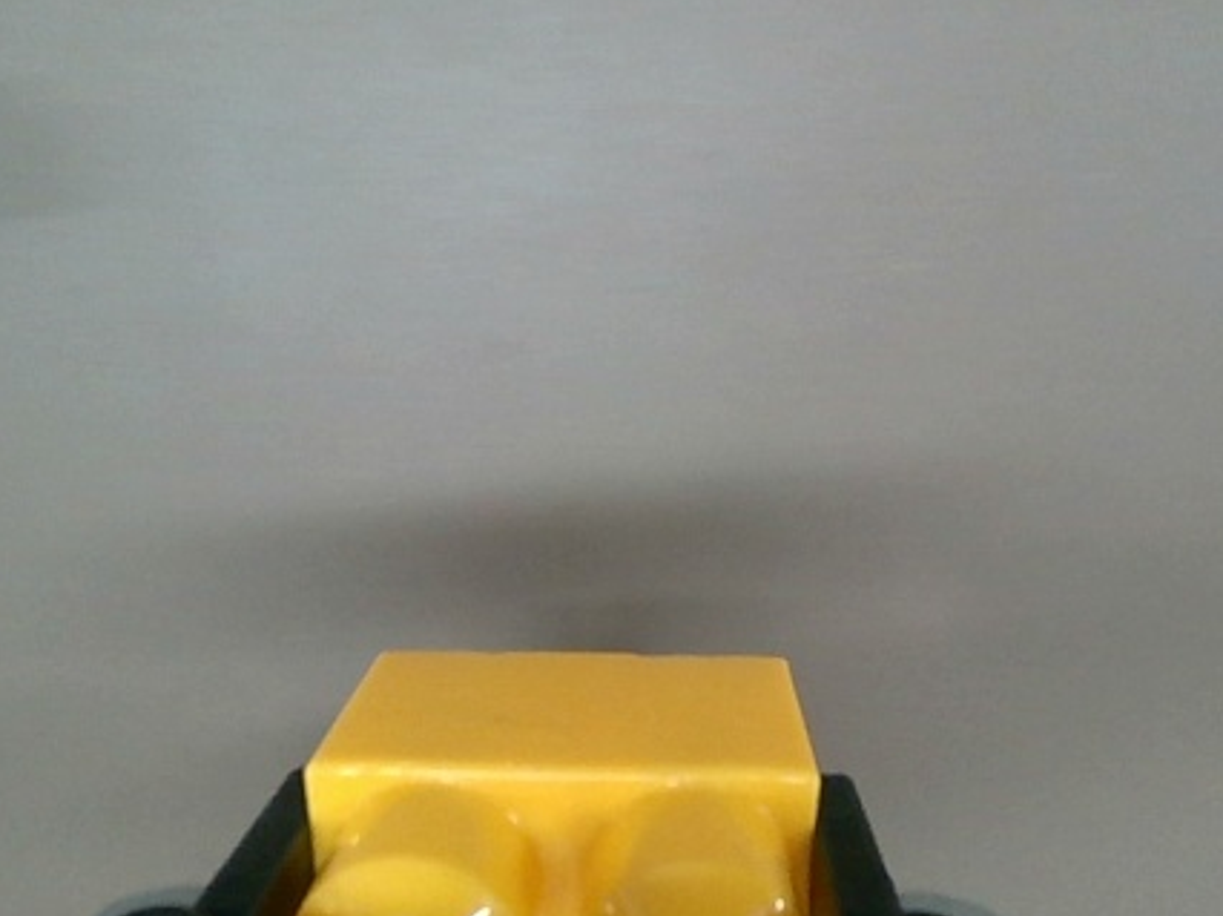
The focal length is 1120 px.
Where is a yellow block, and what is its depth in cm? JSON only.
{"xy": [584, 822], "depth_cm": 13.3}
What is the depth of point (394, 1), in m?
0.27
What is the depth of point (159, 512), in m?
0.28
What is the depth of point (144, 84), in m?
0.27
